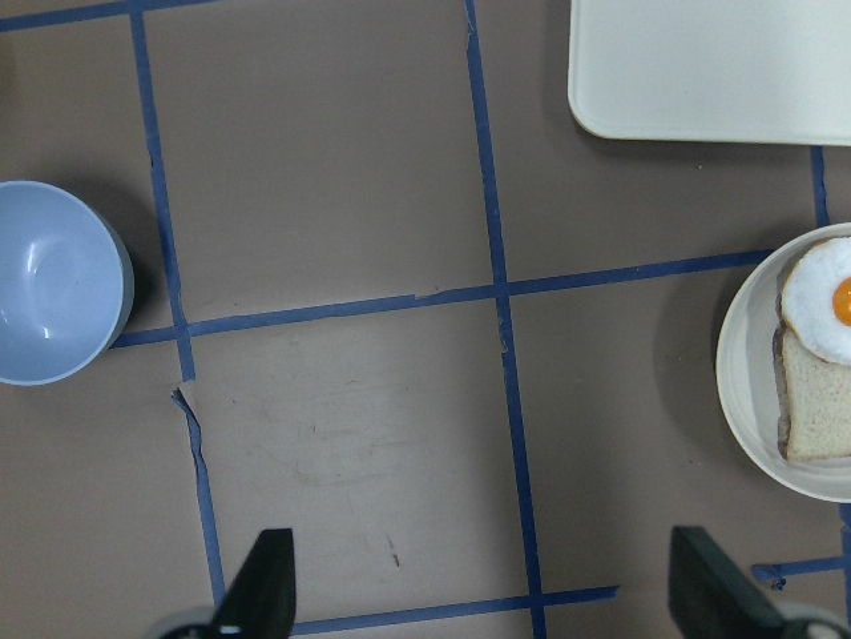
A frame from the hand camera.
whats the distance to the plate located at 746,352 from the gripper fingers
Reply in plain English.
=> The gap is 14.4 in.
whats the distance to the bread located at 817,420 from the gripper fingers
Reply in plain English.
=> The gap is 15.2 in.
